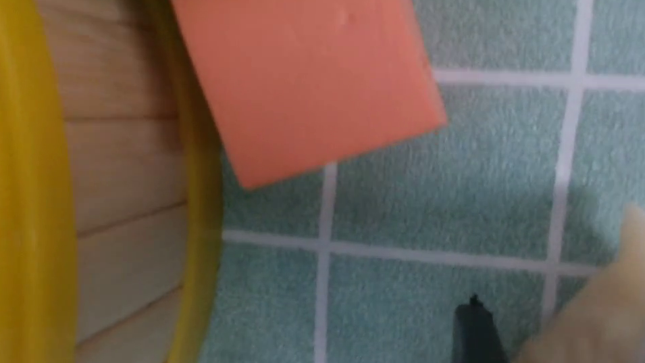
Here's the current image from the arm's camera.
(1) Estimate the distance that separates the spot at (29, 289) and the dumpling at pixel (604, 347). (in centimetres) Write numbers in words.
Solution: Ten centimetres.
(2) How far away does the dumpling at pixel (604, 347) sit from the point where this was shot in centimetres? Write numbers in words.
Solution: Eleven centimetres.
(3) Along the viewing direction, how far away is the spot at (225, 253) in centimetres? Write numbers in words.
Solution: Fourteen centimetres.
